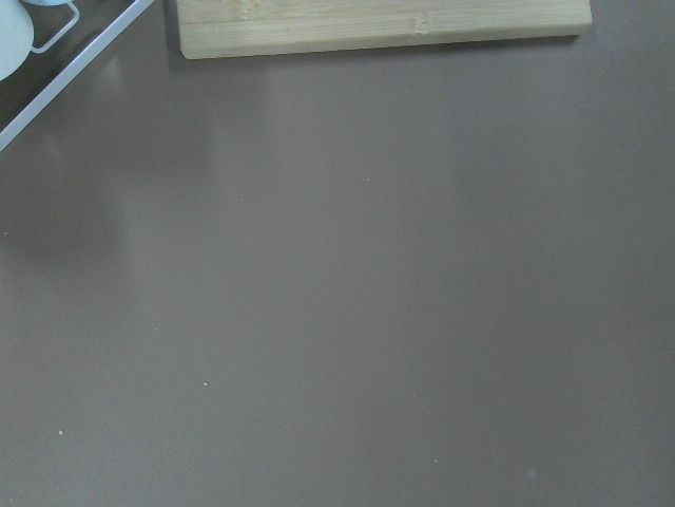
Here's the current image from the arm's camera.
The camera is separated from the surface at <559, 153> by 0.405 metres.
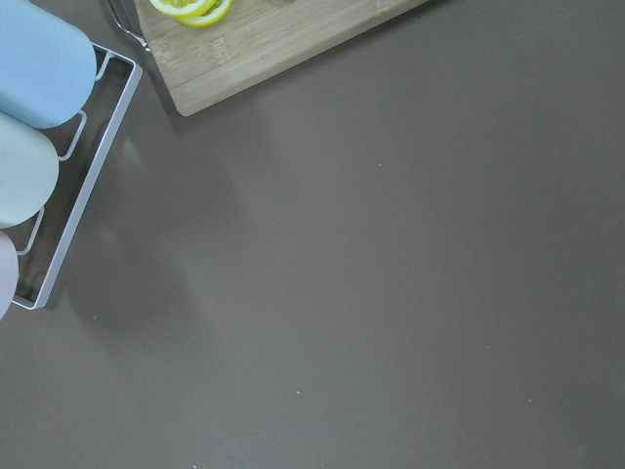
The camera is separated from the surface at <56, 449> by 0.393 metres.
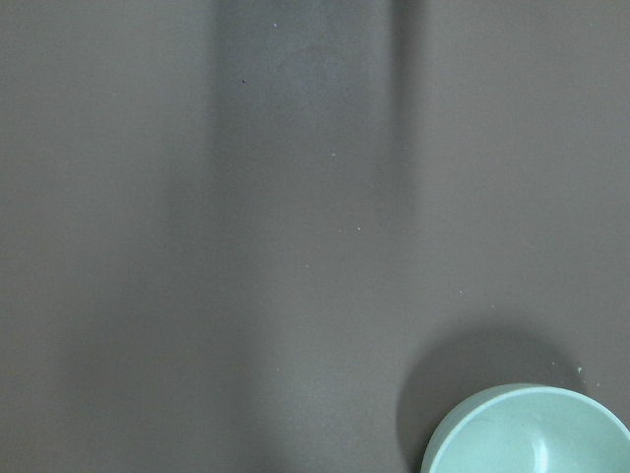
The camera is separated from the surface at <236, 398> by 0.302 metres.
